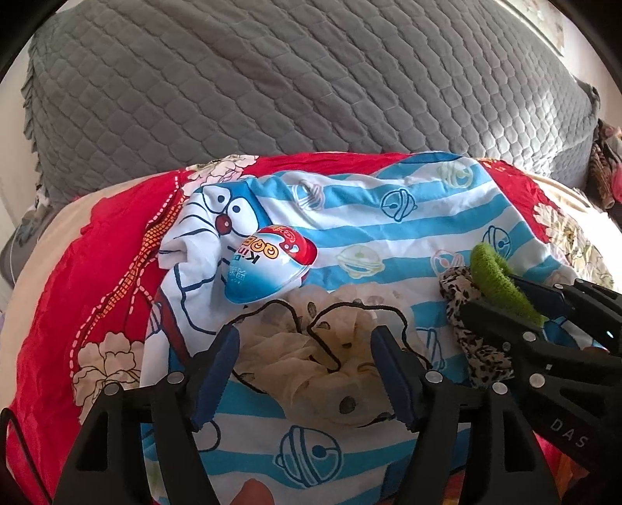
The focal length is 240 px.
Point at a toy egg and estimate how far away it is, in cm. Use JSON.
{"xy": [271, 263], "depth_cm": 14.1}
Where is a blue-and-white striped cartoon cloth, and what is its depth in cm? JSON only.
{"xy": [411, 222], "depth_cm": 21.3}
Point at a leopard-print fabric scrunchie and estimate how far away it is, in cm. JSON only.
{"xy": [489, 365], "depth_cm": 9.8}
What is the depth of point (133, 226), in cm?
22.2
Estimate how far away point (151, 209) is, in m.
0.238
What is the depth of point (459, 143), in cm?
40.7
